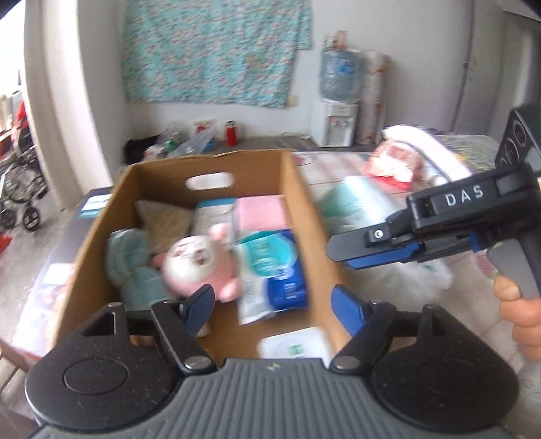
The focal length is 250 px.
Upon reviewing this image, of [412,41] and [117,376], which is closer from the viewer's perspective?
[117,376]

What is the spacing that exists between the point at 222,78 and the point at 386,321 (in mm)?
1925

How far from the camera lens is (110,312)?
0.079 m

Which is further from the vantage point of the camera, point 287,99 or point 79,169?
point 287,99

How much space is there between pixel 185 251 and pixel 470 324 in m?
0.444

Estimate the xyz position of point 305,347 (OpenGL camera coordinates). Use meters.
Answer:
(0.032, -0.113, -0.226)

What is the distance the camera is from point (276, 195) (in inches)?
18.37

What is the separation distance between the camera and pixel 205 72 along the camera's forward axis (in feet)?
4.987

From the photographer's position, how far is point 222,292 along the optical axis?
0.294 m

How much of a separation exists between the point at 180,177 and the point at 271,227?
7.70 inches

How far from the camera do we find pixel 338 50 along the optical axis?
4.482 feet

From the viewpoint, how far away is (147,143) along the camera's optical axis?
63.83 inches

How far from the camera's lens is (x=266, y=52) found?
4.886 ft

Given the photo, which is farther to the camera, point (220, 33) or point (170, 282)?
point (220, 33)

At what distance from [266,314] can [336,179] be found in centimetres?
40.4

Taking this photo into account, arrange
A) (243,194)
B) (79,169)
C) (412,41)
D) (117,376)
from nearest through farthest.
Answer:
(117,376)
(243,194)
(79,169)
(412,41)

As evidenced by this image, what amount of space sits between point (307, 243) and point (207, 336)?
0.172 m

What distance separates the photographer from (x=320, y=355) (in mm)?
219

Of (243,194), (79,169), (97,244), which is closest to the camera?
(97,244)

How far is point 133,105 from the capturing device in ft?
5.052

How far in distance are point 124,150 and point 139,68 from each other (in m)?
0.621

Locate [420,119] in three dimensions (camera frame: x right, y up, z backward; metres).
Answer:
(1.387, 1.048, -1.926)

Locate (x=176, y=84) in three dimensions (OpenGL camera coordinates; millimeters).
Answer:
(-695, 1054, -1515)
